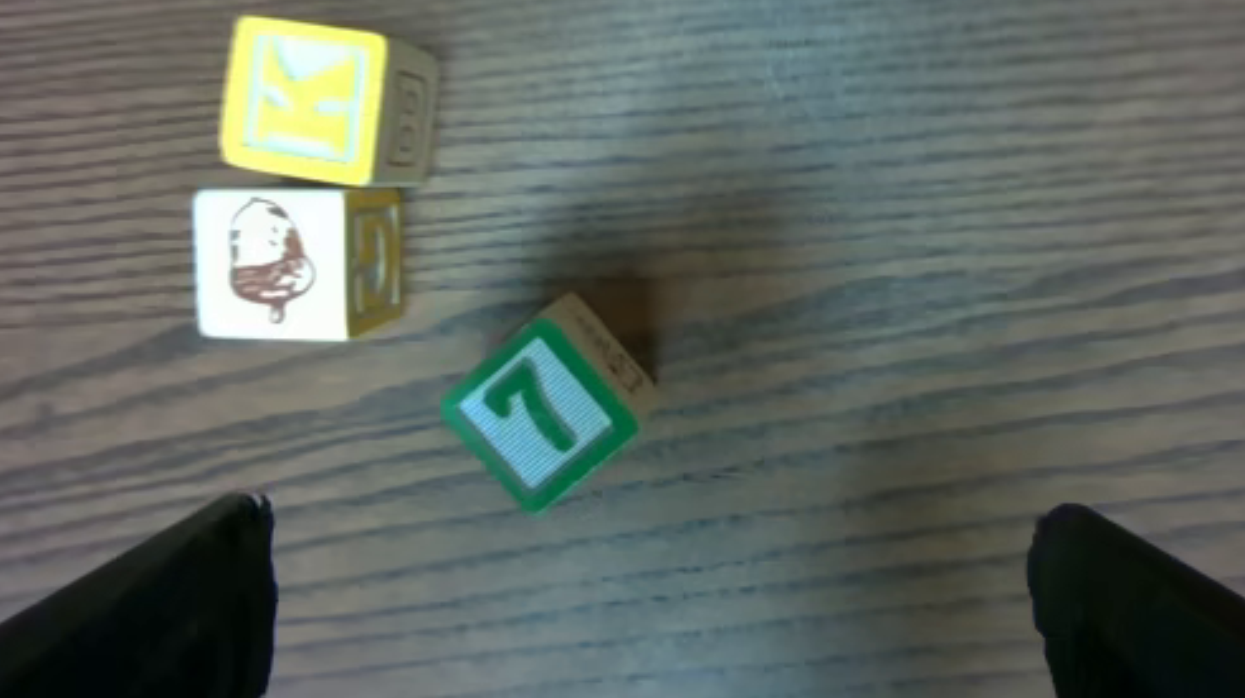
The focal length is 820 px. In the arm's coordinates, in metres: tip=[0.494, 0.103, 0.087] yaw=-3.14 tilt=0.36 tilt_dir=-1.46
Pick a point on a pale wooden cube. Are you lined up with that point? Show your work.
Pale wooden cube: pixel (297, 246)
Going straight down, the gripper lands at: (692, 370)
Offset right in the picture ≈ -0.076 m
Offset up in the picture ≈ 0.029 m
Picture right, in the arm's axes = (cos(yaw), sin(yaw)) = (cos(-3.14), sin(-3.14)) = (-1.000, -0.002)
Picture up, in the arm's axes = (-sin(yaw), cos(yaw)) = (0.002, -1.000)
Move = offset right · picture right + offset up · picture up = -0.076 · (-1.000, -0.002) + 0.029 · (0.002, -1.000) = (0.076, -0.029) m
Goal = tip + move = (0.494, 0.103) + (0.076, -0.029) = (0.570, 0.074) m
Distance to move = √(0.076² + (-0.029)²) = 0.081 m
Lined up (within 0.02 m)? 0.081 ≥ 0.02, so no
